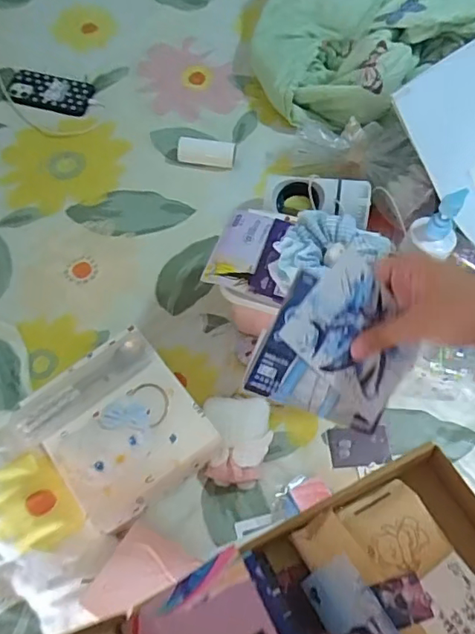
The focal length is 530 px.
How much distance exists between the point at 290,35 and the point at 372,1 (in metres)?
0.157

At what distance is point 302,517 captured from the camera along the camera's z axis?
0.391 m

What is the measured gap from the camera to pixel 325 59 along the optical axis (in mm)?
1036

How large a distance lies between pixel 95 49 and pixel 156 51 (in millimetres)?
132

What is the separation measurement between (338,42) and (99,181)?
0.525 metres

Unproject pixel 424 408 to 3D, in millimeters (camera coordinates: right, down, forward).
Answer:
(272, 133, 782)

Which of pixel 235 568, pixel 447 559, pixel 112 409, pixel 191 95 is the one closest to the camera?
pixel 235 568

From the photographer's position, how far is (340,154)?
928 mm

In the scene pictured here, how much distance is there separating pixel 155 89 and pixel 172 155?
6.65 inches

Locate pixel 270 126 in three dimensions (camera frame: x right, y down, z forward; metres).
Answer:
(0.062, -0.356, 1.015)

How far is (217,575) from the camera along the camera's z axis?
1.087 ft

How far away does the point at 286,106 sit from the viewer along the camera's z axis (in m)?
0.985

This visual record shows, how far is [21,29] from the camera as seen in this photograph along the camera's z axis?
3.678 ft

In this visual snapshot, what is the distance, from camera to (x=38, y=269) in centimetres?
85.1

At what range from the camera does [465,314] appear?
15.33 inches

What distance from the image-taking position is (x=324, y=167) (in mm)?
942

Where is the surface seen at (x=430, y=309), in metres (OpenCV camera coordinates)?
(0.141, -0.005, 0.396)

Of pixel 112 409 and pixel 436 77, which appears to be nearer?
pixel 112 409

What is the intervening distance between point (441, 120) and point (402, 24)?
0.562 feet

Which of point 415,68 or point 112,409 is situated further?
point 415,68

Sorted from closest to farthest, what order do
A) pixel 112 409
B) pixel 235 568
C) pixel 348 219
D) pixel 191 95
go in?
pixel 235 568, pixel 112 409, pixel 348 219, pixel 191 95

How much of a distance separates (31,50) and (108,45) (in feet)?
0.518

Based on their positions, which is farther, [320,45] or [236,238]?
[320,45]
